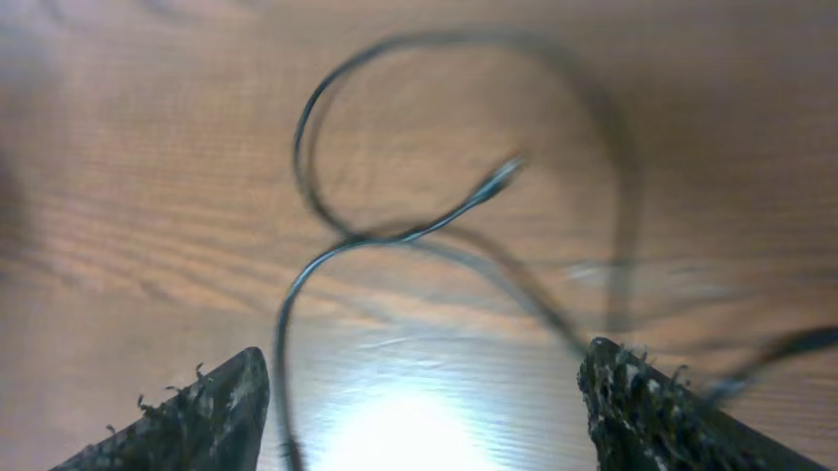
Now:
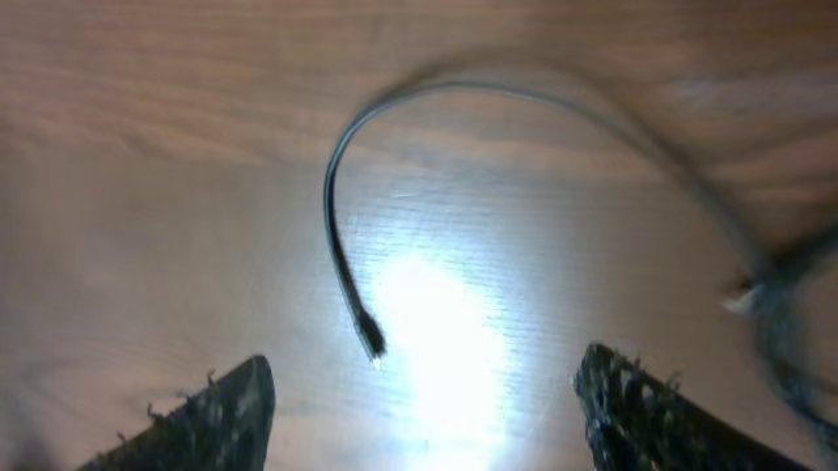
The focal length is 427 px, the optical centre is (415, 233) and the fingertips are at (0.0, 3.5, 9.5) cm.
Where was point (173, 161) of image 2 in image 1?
[176, 306]
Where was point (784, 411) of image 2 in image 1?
out of view
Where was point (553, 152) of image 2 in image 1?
[485, 315]
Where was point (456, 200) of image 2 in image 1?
[409, 354]
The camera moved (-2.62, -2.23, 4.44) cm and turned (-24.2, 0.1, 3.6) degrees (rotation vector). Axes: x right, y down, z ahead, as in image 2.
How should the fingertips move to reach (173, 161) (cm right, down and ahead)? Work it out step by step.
Same point in image 1: (176, 306)
Lens distortion: small, but the parallax is too slight for a reliable depth
Depth by eye ≈ 26.3 cm
Right of the camera = (x - centre x) · depth / focal length = (173 - 415) · 26.3 / 427 = -14.9 cm
Down from the camera = (y - centre y) · depth / focal length = (161 - 233) · 26.3 / 427 = -4.4 cm
From the fingertips = (right, down, depth) - fingertips = (-14.9, -4.4, 26.3) - (0.0, 3.5, 9.5) = (-14.9, -7.9, 16.8) cm
Between the fingers? no
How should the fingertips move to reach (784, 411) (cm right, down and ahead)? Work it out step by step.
Same point in image 1: out of view, so can't triangulate
Depth by eye ≈ 22.6 cm
Right of the camera ≈ 19.8 cm
Down from the camera ≈ 9.5 cm
From the fingertips = (right, down, depth) - fingertips = (19.8, 9.5, 22.6) - (0.0, 3.5, 9.5) = (19.8, 6.0, 13.1) cm
Between the fingers? no
